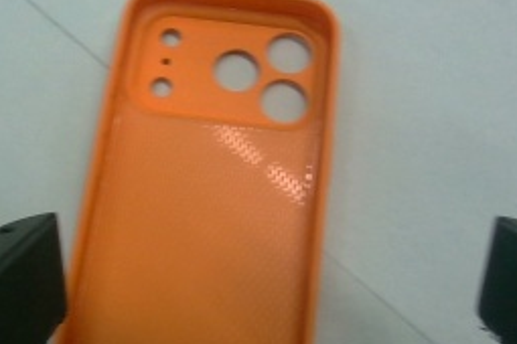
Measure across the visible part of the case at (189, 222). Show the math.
Physical size ≈ 7.9 cm
Opposite edges: (82, 212), (322, 236)
Apparent size = √((322 - 82)² + (236 - 212)²) = 241 px
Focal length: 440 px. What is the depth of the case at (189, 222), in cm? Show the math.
Depth = focal length · physical size / apparent size = 440 · 7.9 / 241 = 14.4 cm
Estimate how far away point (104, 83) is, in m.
0.161
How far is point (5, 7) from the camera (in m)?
0.168
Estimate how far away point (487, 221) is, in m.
0.149
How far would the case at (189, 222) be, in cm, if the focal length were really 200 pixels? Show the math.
Depth = focal length · physical size / apparent size = 200 · 7.9 / 241 = 6.6 cm
